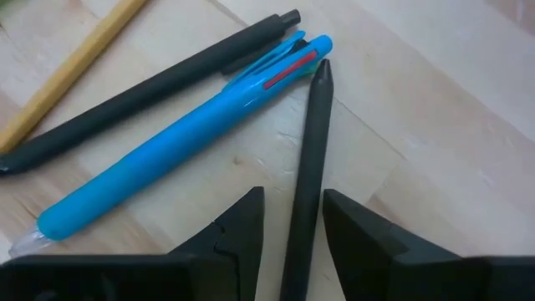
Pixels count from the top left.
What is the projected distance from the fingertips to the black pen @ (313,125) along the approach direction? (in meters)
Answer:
0.011 meters
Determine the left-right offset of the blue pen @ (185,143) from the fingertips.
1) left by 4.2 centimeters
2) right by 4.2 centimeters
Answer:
1)
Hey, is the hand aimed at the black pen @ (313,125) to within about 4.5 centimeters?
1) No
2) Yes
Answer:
2)
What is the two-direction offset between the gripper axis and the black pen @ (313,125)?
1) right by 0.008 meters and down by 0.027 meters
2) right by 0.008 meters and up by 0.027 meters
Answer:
2)
